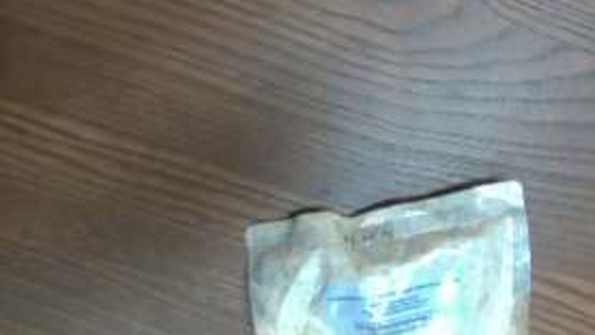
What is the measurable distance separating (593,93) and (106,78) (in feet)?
0.85

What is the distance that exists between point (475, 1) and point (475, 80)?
0.04 m

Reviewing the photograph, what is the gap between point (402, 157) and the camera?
0.38 metres

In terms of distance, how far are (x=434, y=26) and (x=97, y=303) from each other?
0.766 ft

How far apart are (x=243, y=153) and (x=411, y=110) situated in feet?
0.30

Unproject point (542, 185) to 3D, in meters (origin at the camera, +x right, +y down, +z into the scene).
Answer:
(0.136, 0.010, 0.379)

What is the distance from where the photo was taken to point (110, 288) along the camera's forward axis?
37.8cm

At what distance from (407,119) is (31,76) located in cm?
19.7

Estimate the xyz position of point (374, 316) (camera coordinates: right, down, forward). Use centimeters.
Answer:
(4.0, 7.6, 35.2)

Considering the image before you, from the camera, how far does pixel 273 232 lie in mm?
373

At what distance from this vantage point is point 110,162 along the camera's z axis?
372 millimetres

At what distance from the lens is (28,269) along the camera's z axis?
0.38 m

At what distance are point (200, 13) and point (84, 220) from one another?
0.408 ft

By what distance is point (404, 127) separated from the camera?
374 millimetres

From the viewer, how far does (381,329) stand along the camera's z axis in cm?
35.3

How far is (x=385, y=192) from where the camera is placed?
0.38 m

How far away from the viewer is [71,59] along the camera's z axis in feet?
1.20

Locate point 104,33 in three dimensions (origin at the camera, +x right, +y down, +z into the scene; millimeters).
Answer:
(-99, -69, 365)
